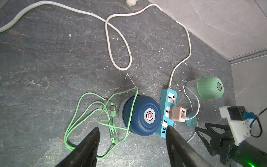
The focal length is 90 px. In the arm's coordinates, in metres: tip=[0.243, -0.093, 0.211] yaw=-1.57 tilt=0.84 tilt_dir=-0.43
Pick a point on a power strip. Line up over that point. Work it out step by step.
Power strip: at (168, 110)
Where the gripper would land: (104, 116)
Offset right in the picture ≈ 0.213 m
Offset up in the picture ≈ 0.016 m
Picture right, in the arm's axes = (cos(yaw), sin(yaw)) = (cos(-1.57), sin(-1.57)) = (0.001, -1.000)
Picture up, in the arm's axes = (-sin(yaw), cos(yaw)) = (1.000, 0.001)
Move = offset right × picture right + offset up × picture up = 0.213 × (0.001, -1.000) + 0.016 × (1.000, 0.001) = (0.016, -0.213) m
Goal = tip + move = (0.243, -0.093) + (0.016, -0.213) = (0.259, -0.306) m
Length of the move = √(0.016² + (-0.213)²) = 0.214 m
Lined up before moving (within 0.02 m)? 0.214 ≥ 0.02, so no
